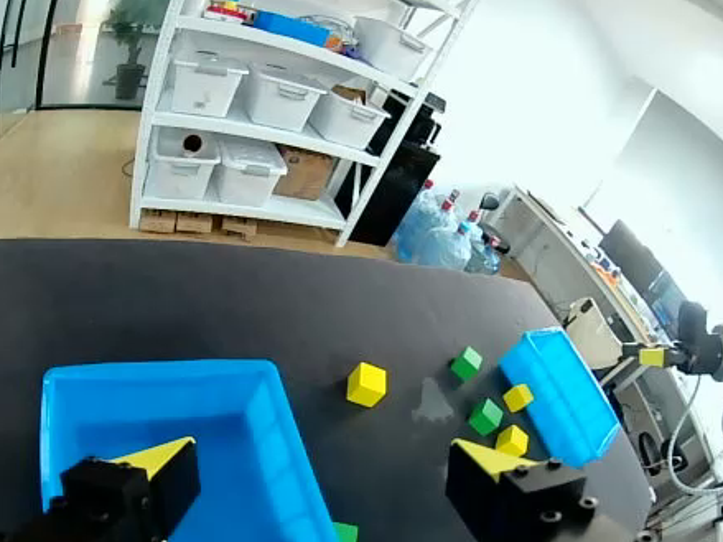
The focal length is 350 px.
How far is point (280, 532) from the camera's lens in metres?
0.20

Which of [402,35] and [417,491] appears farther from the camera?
[402,35]

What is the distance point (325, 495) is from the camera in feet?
0.80

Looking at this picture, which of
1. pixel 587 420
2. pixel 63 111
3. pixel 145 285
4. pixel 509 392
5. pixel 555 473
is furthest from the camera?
pixel 63 111

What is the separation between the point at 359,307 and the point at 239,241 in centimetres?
126.4

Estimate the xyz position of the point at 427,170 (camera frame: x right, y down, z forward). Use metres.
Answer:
(0.371, -0.562, 1.855)

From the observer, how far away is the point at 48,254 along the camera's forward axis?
0.27 meters

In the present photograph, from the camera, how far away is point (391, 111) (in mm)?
1709

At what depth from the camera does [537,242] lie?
316.8 cm

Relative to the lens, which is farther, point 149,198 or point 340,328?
point 149,198

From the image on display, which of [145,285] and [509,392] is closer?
[145,285]

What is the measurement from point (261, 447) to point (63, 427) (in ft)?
0.51

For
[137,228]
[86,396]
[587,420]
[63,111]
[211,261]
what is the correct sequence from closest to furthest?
[86,396] → [211,261] → [587,420] → [137,228] → [63,111]

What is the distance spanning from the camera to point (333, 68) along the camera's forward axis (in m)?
1.61

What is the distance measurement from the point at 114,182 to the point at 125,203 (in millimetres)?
239

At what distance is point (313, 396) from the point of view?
0.32 metres

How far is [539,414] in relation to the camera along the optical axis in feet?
1.45

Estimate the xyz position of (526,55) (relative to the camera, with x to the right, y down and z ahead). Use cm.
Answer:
(129.1, -168.4, 206.4)

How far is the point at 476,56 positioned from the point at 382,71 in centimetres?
115.4

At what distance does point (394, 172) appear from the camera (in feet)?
5.85

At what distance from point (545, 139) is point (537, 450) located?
305.5 cm

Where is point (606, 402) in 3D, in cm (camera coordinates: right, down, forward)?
(44.6, 21.0, 47.1)

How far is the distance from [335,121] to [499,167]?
1.86m
